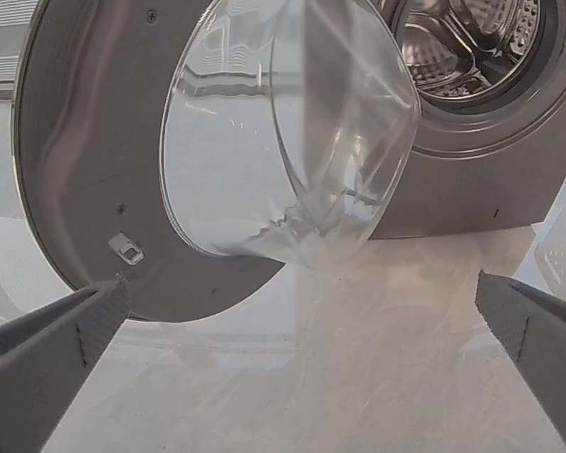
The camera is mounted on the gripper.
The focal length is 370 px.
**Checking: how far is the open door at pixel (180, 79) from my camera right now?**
~21.6 centimetres

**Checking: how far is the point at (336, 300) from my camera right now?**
~73.6 centimetres

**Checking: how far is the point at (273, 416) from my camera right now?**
~59.6 centimetres

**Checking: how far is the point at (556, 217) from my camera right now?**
~83.7 centimetres

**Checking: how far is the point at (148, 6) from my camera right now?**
~17.1 centimetres

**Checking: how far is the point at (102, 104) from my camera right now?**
~18.4 centimetres

